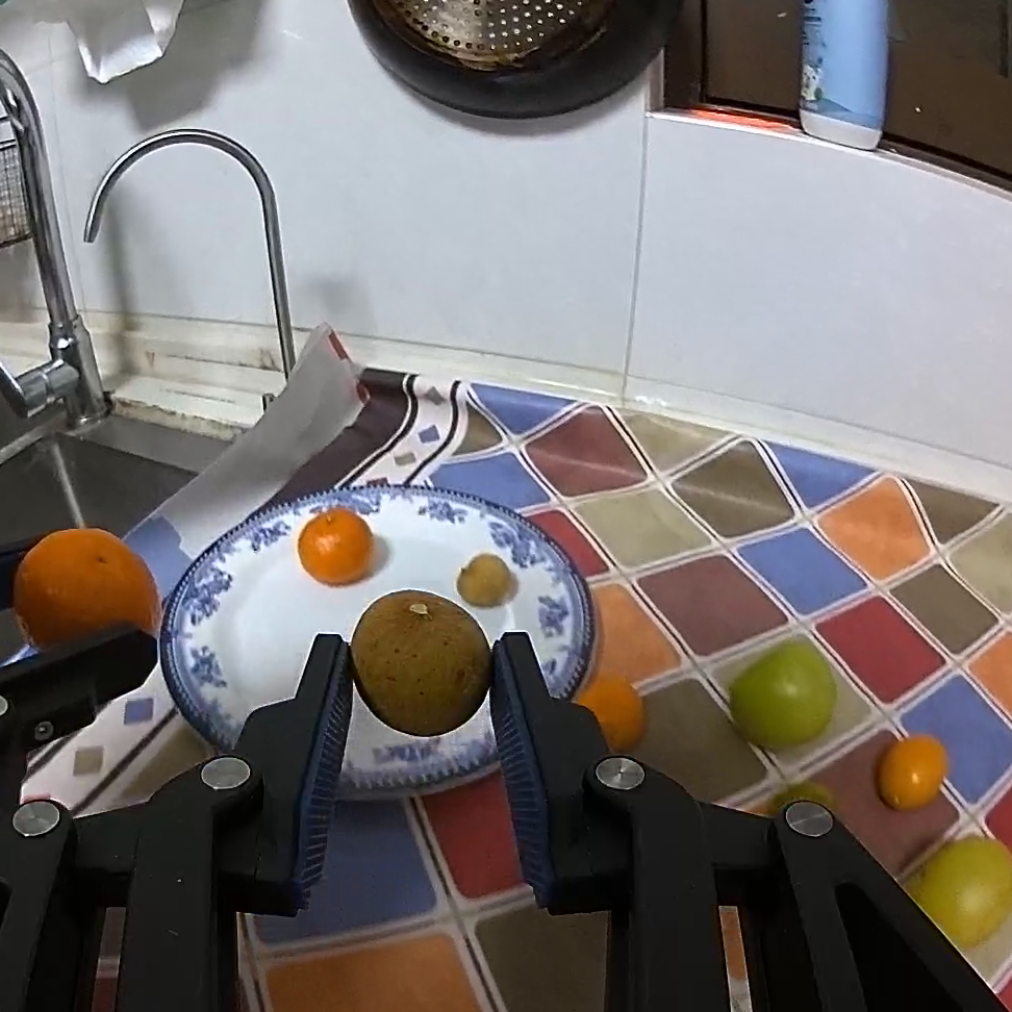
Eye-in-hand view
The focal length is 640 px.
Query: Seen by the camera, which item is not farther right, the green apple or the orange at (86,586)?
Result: the orange
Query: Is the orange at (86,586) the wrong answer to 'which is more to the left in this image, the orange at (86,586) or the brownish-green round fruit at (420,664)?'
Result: no
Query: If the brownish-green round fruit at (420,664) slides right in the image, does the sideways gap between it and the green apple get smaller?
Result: yes
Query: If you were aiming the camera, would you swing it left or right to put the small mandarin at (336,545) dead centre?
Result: left
